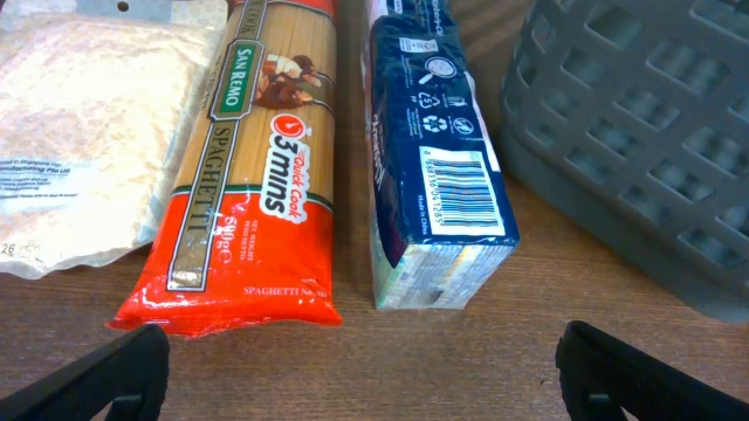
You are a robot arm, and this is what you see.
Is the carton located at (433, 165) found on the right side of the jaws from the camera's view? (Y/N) Y
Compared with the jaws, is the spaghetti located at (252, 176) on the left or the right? left
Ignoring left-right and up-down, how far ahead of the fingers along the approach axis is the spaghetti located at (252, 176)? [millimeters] 119 mm
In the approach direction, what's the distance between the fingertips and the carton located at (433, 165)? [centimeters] 8.8 cm
